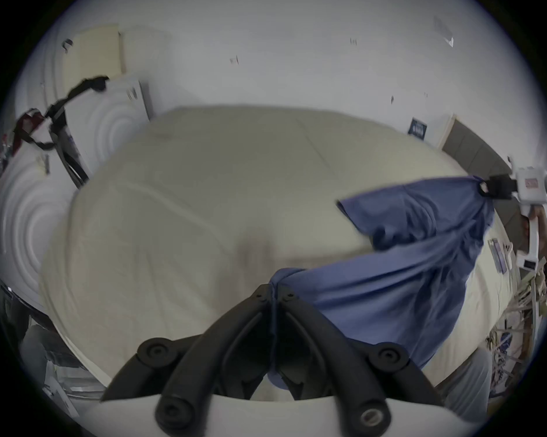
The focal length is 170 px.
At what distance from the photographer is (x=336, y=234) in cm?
25.3

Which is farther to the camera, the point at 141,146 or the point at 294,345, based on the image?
the point at 141,146

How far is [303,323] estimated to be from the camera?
6.7 cm

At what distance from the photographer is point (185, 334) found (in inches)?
6.02

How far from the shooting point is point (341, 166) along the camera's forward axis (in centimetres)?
37.7

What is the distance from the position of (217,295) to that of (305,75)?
1.04 meters

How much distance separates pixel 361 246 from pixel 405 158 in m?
0.52

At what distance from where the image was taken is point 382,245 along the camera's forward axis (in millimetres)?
224

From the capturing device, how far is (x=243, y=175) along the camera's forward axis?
1.088 ft

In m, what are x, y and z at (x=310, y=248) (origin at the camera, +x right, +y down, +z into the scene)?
(0.054, 0.045, 0.236)

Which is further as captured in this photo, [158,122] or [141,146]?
[158,122]

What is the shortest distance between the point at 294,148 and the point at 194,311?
42.1 centimetres

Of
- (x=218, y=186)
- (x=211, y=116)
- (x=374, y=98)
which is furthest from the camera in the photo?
(x=374, y=98)

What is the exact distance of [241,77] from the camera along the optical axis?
698mm

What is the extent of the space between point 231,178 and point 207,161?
100 mm

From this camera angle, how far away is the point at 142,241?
22.5cm

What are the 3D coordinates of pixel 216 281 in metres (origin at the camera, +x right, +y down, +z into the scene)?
(-0.076, 0.084, 0.201)

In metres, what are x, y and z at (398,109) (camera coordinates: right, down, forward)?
(0.822, -0.725, 0.717)

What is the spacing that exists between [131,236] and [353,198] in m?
0.42

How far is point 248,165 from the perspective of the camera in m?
0.35

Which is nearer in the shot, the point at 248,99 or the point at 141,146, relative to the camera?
the point at 141,146

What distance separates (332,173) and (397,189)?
0.15 metres

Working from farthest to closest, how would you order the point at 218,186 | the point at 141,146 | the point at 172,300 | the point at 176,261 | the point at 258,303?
the point at 141,146
the point at 218,186
the point at 176,261
the point at 172,300
the point at 258,303
